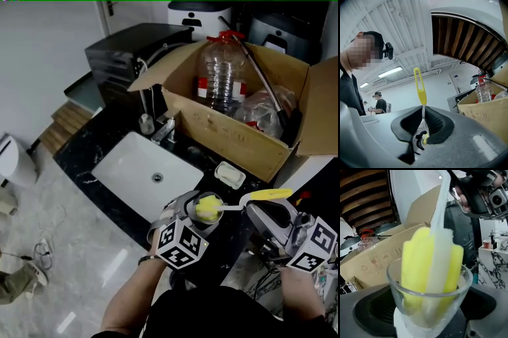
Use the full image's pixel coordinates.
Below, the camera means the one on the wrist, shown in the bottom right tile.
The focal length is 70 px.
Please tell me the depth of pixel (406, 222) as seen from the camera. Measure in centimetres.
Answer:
67.8 centimetres
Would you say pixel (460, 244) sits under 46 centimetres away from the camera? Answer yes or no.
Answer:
no
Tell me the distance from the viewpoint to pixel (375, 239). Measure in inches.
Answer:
23.4 inches
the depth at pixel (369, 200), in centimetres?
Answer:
111.1 centimetres
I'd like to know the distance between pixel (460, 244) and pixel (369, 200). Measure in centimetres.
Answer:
192.1 centimetres
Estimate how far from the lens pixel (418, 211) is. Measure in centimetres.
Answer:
47.9 centimetres
